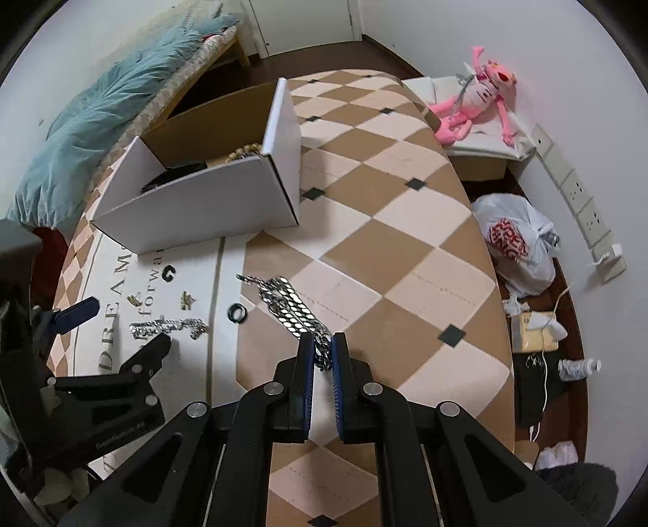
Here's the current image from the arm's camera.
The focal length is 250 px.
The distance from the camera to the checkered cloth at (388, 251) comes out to 16.3cm.
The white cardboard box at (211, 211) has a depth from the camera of 15.9cm.
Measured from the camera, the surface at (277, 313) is 15.9cm away.
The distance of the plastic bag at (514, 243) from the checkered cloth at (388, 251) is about 45.0cm.
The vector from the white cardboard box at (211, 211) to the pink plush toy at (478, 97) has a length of 77.9cm.
